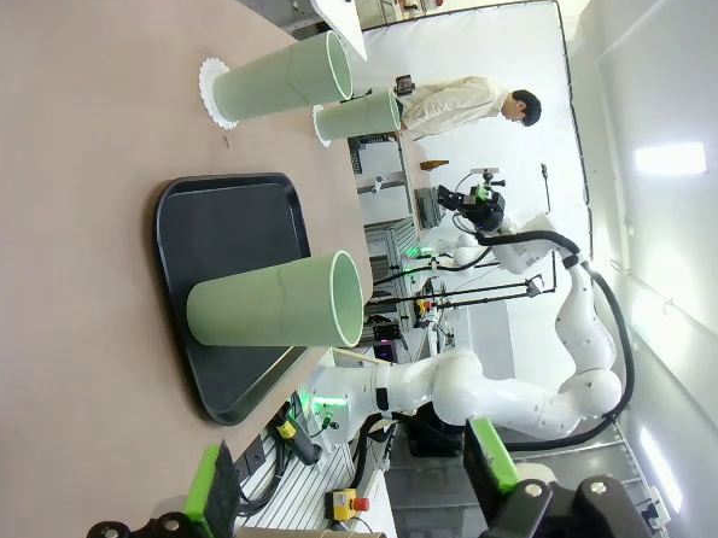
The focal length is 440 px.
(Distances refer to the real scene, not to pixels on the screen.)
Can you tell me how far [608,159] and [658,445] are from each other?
109.00 inches

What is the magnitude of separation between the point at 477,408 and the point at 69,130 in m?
0.810

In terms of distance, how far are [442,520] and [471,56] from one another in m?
3.637

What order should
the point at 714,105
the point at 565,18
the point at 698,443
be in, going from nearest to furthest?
the point at 714,105
the point at 698,443
the point at 565,18

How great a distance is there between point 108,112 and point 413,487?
150.75 inches

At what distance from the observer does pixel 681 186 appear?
2.667m

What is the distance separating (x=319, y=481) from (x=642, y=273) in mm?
3654

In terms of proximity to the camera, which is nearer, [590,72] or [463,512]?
[463,512]

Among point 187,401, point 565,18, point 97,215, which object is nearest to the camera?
point 97,215

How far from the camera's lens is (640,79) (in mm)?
2967

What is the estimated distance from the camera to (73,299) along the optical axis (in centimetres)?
27.0

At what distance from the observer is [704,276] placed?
2.464 meters

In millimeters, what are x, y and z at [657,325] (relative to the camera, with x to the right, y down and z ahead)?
(2575, 473, 3158)

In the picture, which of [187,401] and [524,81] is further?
[524,81]

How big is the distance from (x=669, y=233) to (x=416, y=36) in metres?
2.529

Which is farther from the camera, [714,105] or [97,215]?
[714,105]

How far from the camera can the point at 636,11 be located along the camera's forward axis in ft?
8.912

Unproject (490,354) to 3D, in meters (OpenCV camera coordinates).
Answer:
(0.786, 0.506, 2.505)

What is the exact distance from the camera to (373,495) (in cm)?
115.4

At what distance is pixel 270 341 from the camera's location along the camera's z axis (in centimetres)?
38.0

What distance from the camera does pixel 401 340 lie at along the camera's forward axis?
2749 millimetres

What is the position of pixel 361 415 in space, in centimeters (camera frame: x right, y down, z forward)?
(0.6, 33.0, 94.9)

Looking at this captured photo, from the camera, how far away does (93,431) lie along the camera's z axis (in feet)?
0.875
